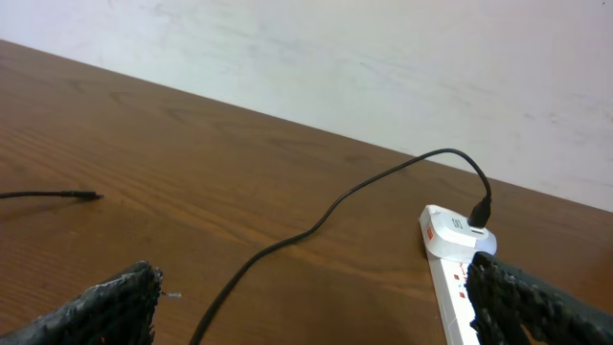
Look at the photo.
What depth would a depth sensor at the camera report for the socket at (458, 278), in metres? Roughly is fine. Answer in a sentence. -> I'd say 0.31 m.
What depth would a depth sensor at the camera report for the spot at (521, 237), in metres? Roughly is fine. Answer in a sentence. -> I'd say 0.44 m.
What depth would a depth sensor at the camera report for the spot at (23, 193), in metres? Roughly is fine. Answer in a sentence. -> I'd say 0.32 m.
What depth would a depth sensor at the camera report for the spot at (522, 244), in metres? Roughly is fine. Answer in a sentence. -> I'd say 0.42 m.
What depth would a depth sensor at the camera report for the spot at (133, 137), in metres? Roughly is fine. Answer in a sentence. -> I'd say 0.45 m.
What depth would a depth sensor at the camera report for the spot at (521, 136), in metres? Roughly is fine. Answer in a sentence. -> I'd say 0.56 m.
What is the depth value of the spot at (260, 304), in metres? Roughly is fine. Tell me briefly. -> About 0.27 m from the camera.
